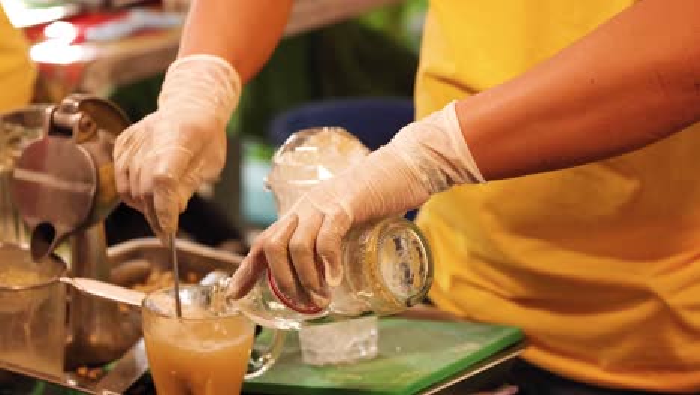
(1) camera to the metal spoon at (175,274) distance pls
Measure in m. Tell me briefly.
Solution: The metal spoon at (175,274) appears at a camera distance of 1.50 meters.
